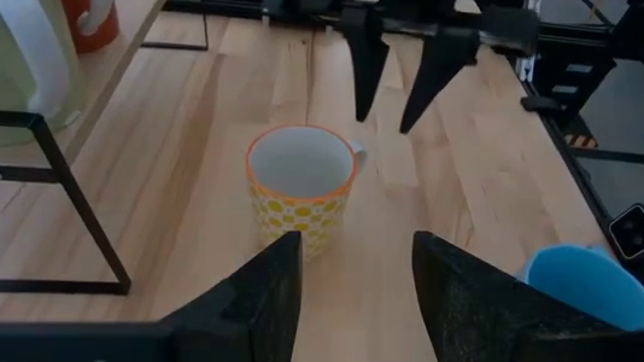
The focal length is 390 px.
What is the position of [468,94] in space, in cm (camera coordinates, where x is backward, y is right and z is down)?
(-57.6, 21.8, -12.8)

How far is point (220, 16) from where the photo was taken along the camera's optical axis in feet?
2.168

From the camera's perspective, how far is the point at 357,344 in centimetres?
31.6

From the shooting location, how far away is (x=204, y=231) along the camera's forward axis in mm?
374

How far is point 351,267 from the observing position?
36.4cm

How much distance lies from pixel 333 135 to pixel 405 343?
18.2 centimetres

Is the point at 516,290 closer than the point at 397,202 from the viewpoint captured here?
Yes

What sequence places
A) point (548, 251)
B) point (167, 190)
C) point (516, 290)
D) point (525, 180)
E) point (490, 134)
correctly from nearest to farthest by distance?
point (516, 290) < point (548, 251) < point (167, 190) < point (525, 180) < point (490, 134)

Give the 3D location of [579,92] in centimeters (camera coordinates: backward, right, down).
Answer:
(-73.5, 49.4, -17.0)

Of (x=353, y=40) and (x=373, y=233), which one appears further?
(x=373, y=233)

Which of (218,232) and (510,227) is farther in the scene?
(510,227)

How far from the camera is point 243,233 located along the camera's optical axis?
0.377 meters

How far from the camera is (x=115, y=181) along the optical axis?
0.404m

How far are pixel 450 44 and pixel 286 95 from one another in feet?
0.965

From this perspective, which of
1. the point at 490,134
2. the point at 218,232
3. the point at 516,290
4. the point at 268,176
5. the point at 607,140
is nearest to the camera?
the point at 516,290

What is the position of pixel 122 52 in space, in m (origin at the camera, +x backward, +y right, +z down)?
(-0.309, -0.157, -0.101)

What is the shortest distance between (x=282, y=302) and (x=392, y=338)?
0.274 meters

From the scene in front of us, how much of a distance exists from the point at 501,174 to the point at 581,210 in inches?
3.77

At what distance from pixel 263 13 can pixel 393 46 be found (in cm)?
22.2

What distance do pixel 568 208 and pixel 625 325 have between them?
20.1cm

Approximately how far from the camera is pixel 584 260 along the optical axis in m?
0.284

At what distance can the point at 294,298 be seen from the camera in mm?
91

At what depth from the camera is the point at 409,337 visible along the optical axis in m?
0.324
